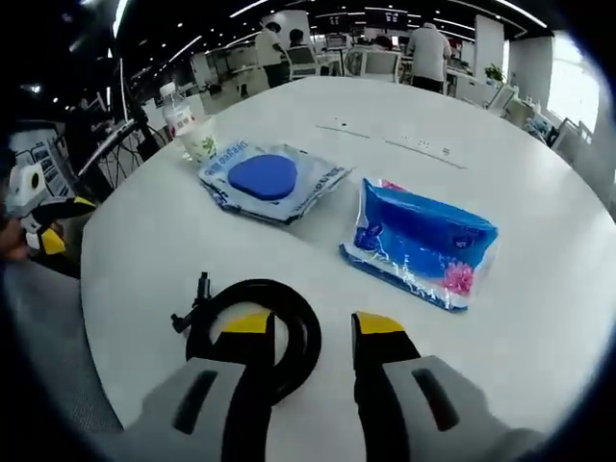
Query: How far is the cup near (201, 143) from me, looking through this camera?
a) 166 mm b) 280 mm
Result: b) 280 mm
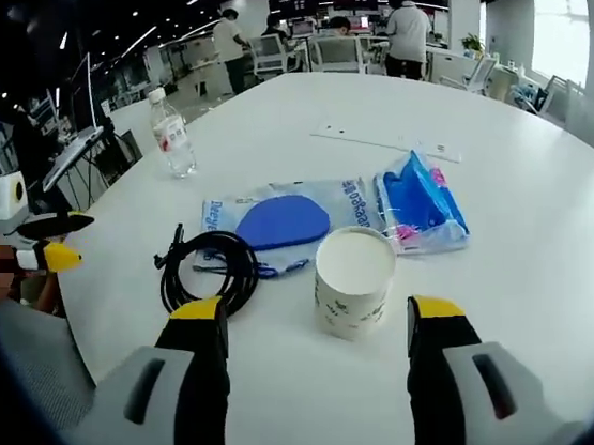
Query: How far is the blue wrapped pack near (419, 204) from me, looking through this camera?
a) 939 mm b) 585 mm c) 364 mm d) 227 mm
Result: d) 227 mm
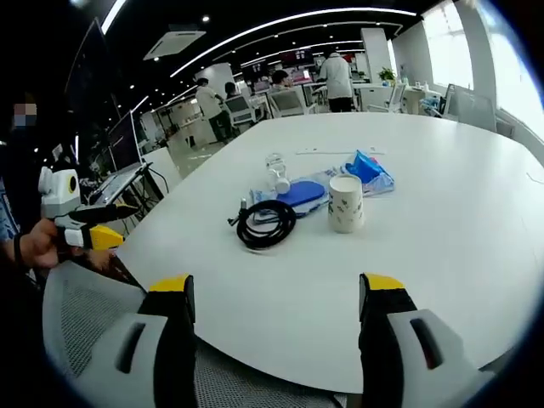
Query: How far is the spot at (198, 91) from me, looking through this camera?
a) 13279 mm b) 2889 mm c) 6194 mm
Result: b) 2889 mm
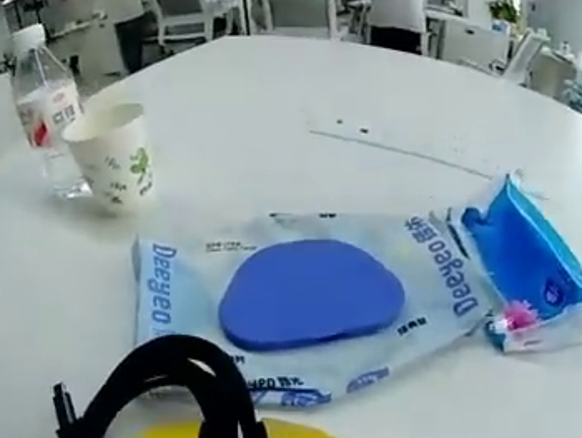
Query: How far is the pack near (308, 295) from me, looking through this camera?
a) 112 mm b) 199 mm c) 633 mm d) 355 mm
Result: b) 199 mm
